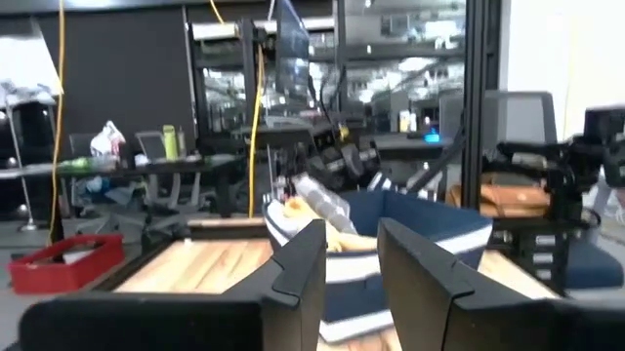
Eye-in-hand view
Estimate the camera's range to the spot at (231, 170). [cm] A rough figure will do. 258
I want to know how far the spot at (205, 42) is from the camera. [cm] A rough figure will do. 290
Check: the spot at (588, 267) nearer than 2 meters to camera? Yes.
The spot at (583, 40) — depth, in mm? 2163
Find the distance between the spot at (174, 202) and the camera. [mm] 3101
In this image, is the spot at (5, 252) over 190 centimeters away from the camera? Yes.
